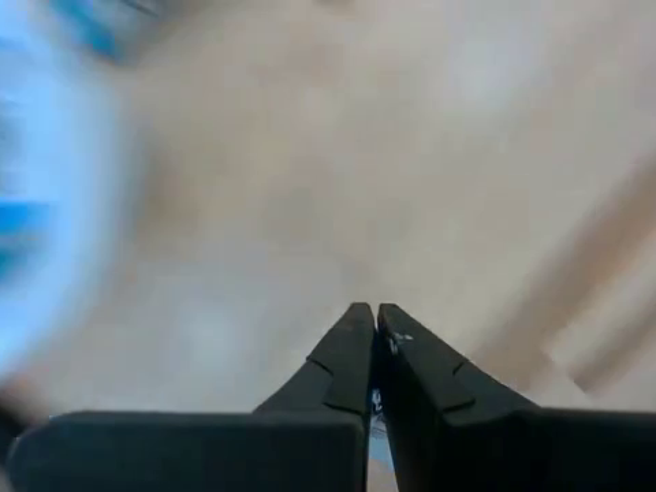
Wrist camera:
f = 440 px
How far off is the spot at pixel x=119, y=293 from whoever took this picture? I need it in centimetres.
The spot at pixel x=119, y=293 sits about 22.9 cm away.
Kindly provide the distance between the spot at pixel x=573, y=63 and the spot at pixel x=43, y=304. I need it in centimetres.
The distance is about 29.3 cm.
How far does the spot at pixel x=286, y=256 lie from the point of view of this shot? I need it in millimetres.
Around 231 mm.
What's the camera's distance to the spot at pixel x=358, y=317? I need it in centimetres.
About 9.5 cm from the camera.
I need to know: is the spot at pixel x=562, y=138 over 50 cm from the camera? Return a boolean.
false
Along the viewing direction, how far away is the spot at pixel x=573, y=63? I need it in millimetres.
Somewhere near 220 mm.
